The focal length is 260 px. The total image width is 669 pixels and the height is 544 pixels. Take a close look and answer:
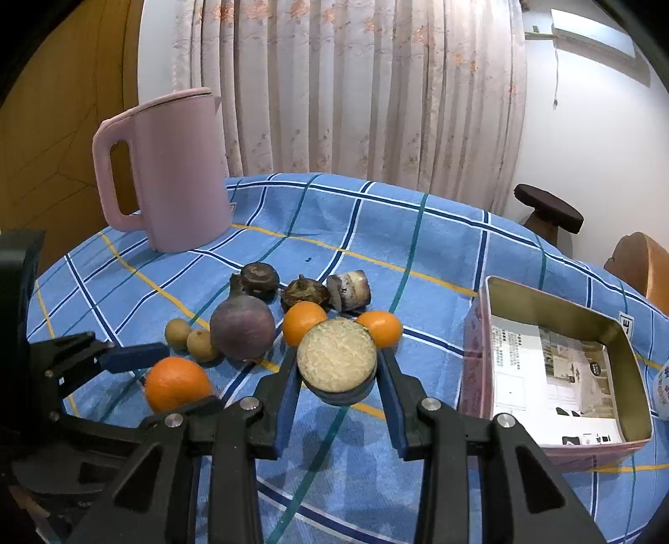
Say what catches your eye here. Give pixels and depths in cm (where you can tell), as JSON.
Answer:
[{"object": "short cut cylinder", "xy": [337, 362], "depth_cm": 9.7}, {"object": "open tin box", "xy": [556, 364]}, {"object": "pink jug", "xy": [176, 168], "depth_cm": 24.2}]

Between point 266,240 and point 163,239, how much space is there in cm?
15.0

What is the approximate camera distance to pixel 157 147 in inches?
8.45

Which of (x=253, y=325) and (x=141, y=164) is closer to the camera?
(x=253, y=325)

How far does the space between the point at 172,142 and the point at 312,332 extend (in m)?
0.288

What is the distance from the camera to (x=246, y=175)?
0.871 metres

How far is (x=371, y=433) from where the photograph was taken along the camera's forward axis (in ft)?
0.467

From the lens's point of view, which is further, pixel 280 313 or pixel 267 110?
pixel 267 110

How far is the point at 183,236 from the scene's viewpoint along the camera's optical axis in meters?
0.294

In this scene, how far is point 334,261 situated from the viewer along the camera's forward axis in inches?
11.06

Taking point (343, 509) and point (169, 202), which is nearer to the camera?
point (343, 509)

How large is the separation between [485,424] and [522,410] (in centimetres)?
13.1

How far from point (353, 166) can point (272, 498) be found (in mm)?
1206

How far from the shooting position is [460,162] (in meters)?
1.411

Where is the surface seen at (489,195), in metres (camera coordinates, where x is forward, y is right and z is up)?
(1.761, 1.263, 0.771)

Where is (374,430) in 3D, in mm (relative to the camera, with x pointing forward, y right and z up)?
(144, 24, -90)

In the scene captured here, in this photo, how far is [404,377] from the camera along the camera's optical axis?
91 mm

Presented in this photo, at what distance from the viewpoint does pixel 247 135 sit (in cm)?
77.8
